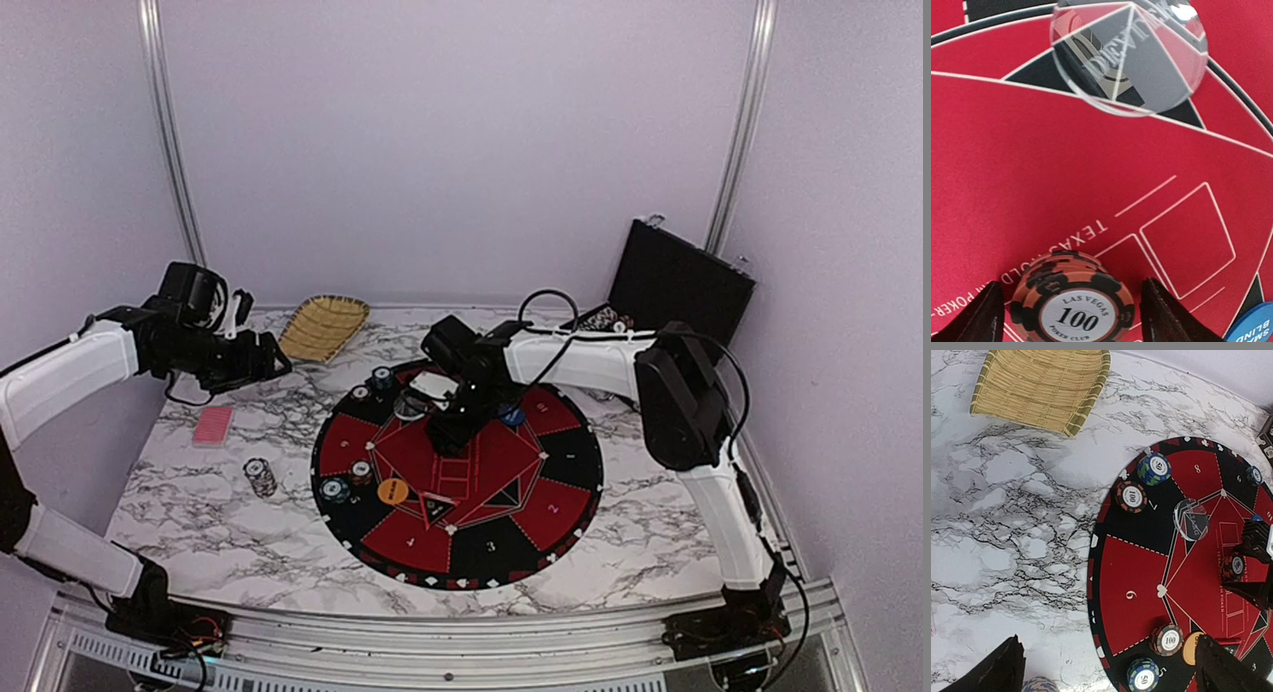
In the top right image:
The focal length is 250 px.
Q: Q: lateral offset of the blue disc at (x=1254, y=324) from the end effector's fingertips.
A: Right 0.112 meters
